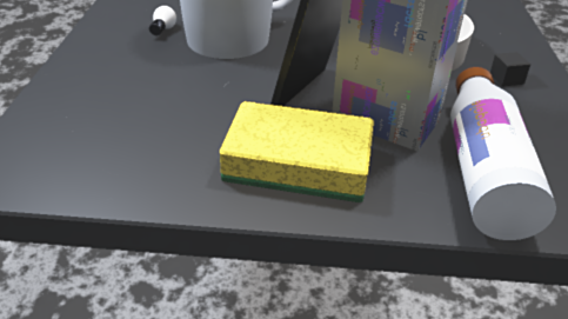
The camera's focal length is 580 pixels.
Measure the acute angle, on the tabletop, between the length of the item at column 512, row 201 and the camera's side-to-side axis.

84 deg

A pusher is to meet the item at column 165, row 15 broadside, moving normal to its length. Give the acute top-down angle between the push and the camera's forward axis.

79 deg

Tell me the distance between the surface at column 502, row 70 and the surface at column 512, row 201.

20.7 cm

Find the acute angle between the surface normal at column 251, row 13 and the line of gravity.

87 deg

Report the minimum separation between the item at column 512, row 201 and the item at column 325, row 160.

6.1 cm

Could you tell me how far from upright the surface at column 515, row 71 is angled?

2 deg

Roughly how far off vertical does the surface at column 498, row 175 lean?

59 deg

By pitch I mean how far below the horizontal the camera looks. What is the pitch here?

39 deg

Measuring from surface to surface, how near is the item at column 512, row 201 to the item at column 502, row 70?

4.4 cm

